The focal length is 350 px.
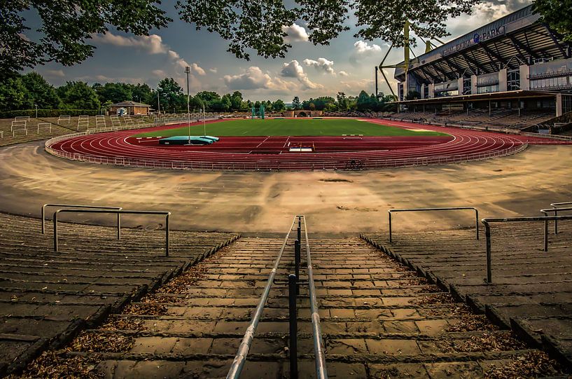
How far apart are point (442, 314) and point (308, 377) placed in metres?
2.67

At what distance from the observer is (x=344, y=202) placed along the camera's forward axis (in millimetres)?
22328

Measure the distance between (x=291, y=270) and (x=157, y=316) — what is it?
4069 millimetres

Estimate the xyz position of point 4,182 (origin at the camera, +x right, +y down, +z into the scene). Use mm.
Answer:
(-22341, -556, 28109)

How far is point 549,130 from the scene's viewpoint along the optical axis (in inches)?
2389

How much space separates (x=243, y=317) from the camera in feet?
16.4

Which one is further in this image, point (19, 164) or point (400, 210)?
point (19, 164)

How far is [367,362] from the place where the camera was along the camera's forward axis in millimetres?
3502

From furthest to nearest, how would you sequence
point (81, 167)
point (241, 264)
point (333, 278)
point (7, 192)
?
point (81, 167), point (7, 192), point (241, 264), point (333, 278)

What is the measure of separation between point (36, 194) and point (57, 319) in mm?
24552

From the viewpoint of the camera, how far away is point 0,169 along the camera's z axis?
1335 inches

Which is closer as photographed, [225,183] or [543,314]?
[543,314]

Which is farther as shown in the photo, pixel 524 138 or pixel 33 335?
pixel 524 138

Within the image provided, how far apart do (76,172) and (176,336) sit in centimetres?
3405

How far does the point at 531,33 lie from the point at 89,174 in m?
80.5

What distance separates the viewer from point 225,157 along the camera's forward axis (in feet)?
134

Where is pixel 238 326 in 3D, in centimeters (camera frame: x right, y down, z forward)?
(-62, 179, 463)

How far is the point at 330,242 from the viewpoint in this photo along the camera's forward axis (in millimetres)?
14141

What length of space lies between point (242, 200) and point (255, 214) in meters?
3.21

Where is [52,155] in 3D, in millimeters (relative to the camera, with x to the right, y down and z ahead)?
(-28333, -4072, 42906)

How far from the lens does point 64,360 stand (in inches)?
139

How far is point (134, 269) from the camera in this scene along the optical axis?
7.35 m

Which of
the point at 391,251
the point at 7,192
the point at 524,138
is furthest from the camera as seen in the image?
the point at 524,138
